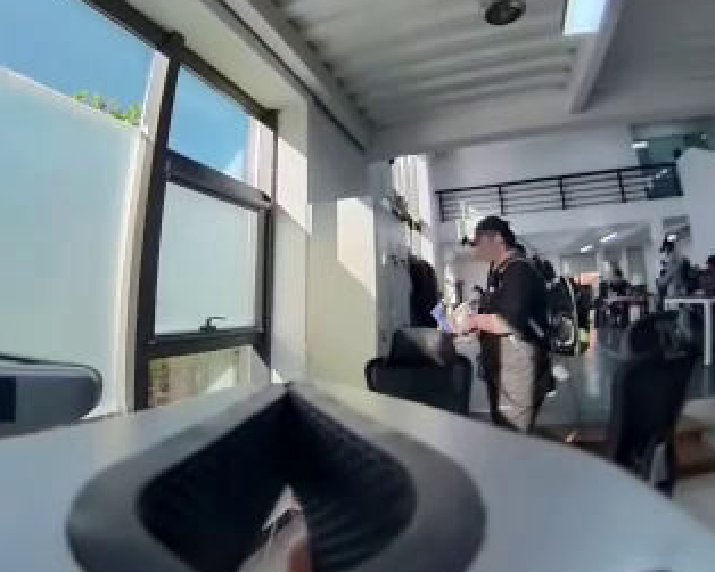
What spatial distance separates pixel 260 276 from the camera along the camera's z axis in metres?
1.988

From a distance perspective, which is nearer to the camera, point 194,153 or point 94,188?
point 94,188

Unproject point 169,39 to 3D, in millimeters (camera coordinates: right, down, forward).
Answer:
(-859, -1126, 1166)

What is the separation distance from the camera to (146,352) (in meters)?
1.225

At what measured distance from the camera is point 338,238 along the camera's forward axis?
1.901 metres

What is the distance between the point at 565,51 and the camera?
72.66 inches

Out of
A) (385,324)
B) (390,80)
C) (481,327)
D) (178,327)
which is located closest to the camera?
(178,327)

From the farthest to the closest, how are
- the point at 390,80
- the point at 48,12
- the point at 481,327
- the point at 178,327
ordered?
the point at 390,80, the point at 481,327, the point at 178,327, the point at 48,12

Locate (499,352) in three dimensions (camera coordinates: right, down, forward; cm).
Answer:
(66.7, 32.1, 162.7)

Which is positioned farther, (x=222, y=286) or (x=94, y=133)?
(x=222, y=286)

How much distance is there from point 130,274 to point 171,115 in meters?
0.725

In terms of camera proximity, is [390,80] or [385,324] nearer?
[385,324]

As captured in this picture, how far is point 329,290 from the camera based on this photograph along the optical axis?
6.285ft

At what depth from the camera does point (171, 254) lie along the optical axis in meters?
1.397

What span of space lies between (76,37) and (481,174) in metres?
5.261

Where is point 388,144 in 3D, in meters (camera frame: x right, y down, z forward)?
(0.305, -1.250, 2.916)

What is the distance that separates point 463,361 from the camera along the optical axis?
1669 mm

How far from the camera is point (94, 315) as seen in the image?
108.5 centimetres

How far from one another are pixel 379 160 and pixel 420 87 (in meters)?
0.803

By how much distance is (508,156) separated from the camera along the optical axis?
489.1 cm

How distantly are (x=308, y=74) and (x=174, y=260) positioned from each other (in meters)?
1.360

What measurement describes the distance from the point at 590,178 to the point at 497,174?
4.632ft

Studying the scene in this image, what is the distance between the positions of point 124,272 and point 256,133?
1.278 m
